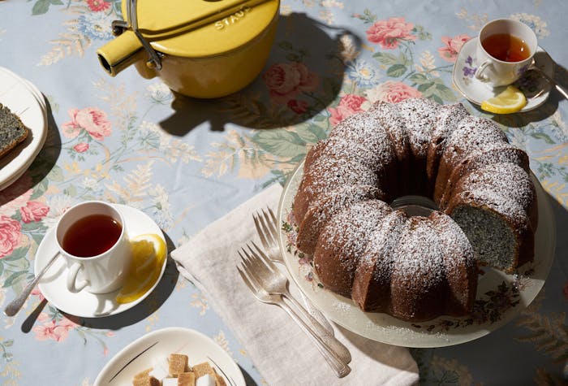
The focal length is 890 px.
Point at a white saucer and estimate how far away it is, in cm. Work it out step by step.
Location: (83, 297)
Endpoints: (48, 300), (158, 227)
Apparent size = √((158 − 48)² + (300 − 227)²) = 132 px
True size ≈ 13.6 cm
Depth = focal length × true size / apparent size = 890 × 13.6 / 132 = 91.7 cm
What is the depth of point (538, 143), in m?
1.034
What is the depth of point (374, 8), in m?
1.152
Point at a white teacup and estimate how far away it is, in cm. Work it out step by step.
Location: (94, 247)
Endpoints: (86, 201), (101, 292)
Apparent size = √((101 − 86)² + (292 − 201)²) = 92 px
True size ≈ 9.2 cm
Depth = focal length × true size / apparent size = 890 × 9.2 / 92 = 89.0 cm
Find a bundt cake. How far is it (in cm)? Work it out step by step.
Location: (404, 240)
Endpoints: (294, 220), (535, 193)
Apparent size = √((535 − 294)² + (220 − 193)²) = 243 px
True size ≈ 23.4 cm
Depth = focal length × true size / apparent size = 890 × 23.4 / 243 = 85.7 cm
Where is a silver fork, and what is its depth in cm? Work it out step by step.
Location: (277, 256)
Endpoints: (257, 212), (346, 362)
Apparent size = √((346 − 257)² + (362 − 212)²) = 174 px
True size ≈ 18.4 cm
Depth = focal length × true size / apparent size = 890 × 18.4 / 174 = 94.1 cm
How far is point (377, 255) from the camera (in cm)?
82.4
